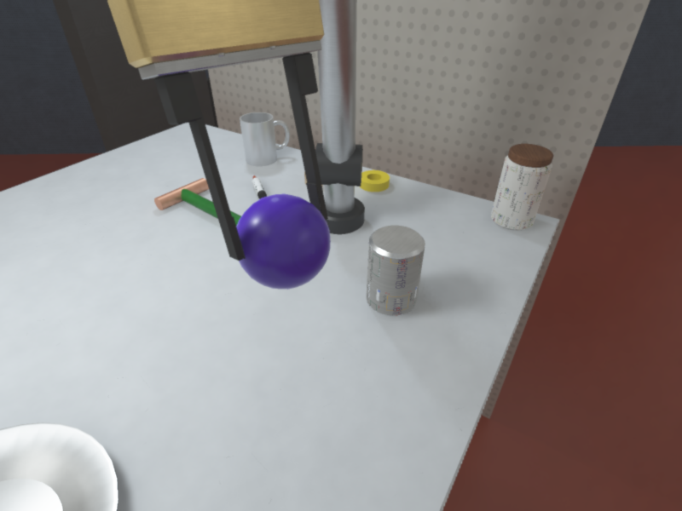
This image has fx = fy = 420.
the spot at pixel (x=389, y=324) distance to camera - 57.7 cm.
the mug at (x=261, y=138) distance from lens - 94.3 cm.
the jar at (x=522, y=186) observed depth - 70.8 cm.
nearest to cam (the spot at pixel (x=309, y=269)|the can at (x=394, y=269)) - The spot at pixel (x=309, y=269).
